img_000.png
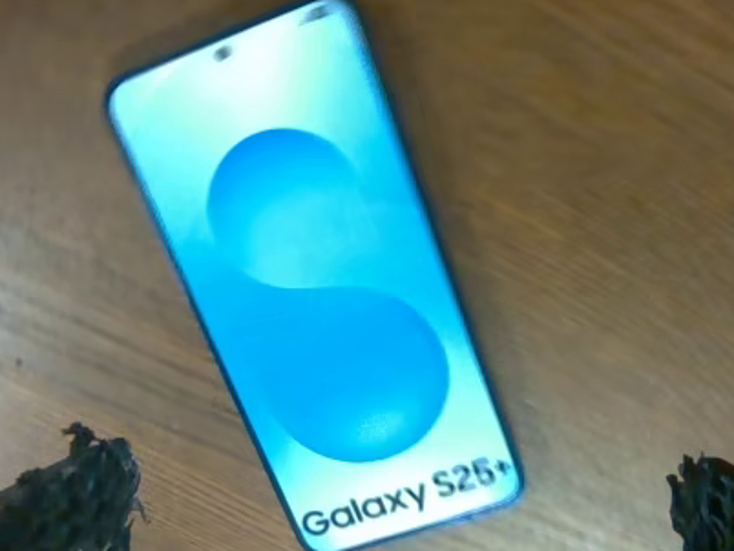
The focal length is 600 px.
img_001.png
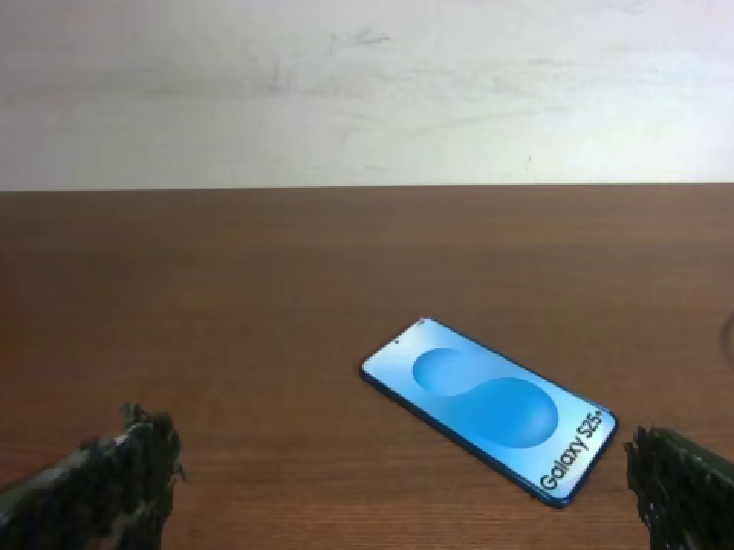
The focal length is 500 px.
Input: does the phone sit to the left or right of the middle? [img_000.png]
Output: Left
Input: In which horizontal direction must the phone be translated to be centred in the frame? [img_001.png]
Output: Left
